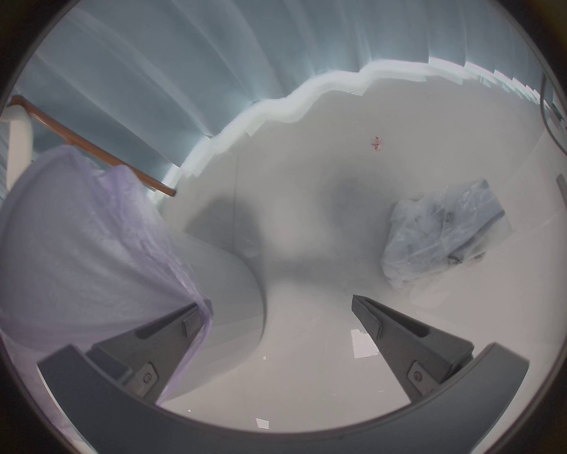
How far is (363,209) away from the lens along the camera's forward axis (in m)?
0.179

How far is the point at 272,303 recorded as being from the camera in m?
0.183

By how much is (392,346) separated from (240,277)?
0.162m

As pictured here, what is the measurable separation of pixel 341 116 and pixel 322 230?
0.820ft

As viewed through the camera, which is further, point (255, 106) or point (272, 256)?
point (255, 106)

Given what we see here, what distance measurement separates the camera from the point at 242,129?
41.3 centimetres

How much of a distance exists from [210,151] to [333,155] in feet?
1.379

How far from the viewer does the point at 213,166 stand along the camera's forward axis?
39.6 cm

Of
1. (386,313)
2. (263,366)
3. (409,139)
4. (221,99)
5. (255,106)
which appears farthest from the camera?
(255,106)

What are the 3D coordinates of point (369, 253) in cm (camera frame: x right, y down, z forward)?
(9.8, 3.0, 15.7)

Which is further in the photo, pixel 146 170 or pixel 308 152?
pixel 146 170

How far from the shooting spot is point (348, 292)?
152 mm

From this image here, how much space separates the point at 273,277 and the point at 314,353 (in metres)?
0.106

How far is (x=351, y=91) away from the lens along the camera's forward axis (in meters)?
0.280

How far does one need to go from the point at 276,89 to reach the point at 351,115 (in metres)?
0.194

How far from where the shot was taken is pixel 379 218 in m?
0.165

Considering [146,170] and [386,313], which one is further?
[146,170]

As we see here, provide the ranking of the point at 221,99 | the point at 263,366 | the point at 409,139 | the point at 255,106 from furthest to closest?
the point at 255,106
the point at 221,99
the point at 409,139
the point at 263,366

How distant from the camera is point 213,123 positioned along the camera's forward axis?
0.345 m

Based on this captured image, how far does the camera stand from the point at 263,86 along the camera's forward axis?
30.3 cm

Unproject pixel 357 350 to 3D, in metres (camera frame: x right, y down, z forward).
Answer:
(0.078, 0.129, 0.123)

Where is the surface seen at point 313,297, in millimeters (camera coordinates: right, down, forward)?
(36, 81, 166)

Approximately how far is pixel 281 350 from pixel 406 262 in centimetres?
16.8
